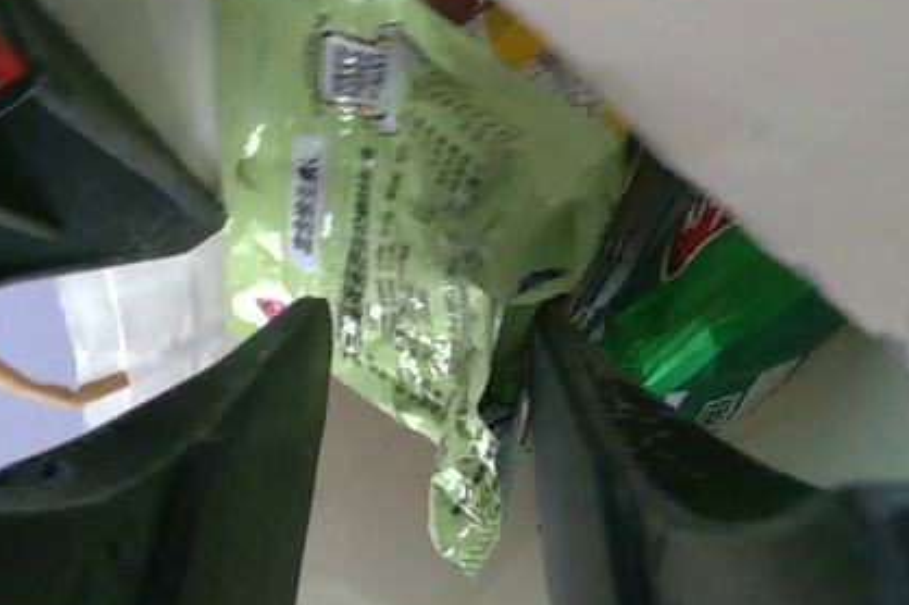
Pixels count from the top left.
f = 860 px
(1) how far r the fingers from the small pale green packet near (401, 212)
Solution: 2.4 cm
